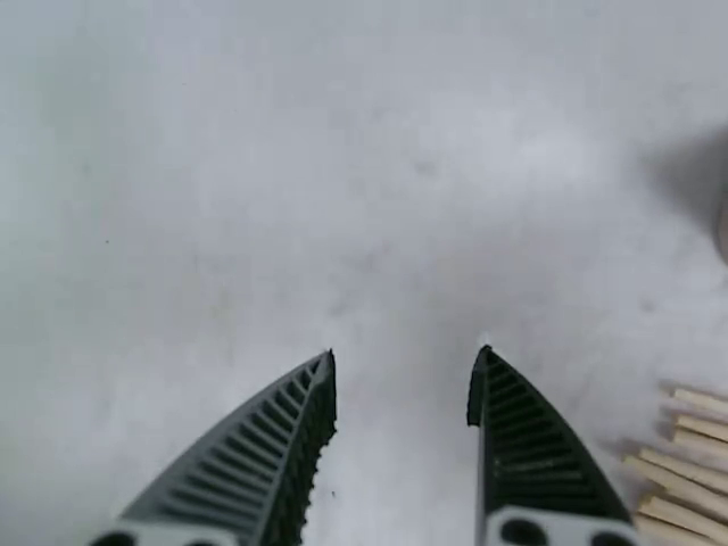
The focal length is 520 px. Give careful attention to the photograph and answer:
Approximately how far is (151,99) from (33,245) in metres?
0.065

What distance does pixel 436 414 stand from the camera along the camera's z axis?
0.575 ft

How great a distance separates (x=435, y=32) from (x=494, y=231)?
72mm

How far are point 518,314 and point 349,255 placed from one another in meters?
0.061

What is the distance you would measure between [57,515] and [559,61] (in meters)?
0.231

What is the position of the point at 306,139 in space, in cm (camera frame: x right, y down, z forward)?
(-1.6, -4.4, 18.0)

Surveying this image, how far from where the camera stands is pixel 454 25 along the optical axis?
181mm

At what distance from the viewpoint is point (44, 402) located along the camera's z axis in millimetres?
177

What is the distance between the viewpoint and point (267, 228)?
179 millimetres

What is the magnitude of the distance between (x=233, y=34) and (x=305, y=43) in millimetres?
25

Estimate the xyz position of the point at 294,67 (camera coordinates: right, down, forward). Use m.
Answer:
(-0.020, -0.069, 0.181)

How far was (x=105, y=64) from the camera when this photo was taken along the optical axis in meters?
0.183

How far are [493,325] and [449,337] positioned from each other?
1.5 centimetres

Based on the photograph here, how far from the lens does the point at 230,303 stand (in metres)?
0.178

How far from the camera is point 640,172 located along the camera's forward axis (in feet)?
0.578

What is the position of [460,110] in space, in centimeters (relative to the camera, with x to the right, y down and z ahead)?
(3.7, -5.4, 17.8)

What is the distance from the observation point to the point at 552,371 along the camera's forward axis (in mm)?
175

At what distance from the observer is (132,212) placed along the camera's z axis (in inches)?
7.09
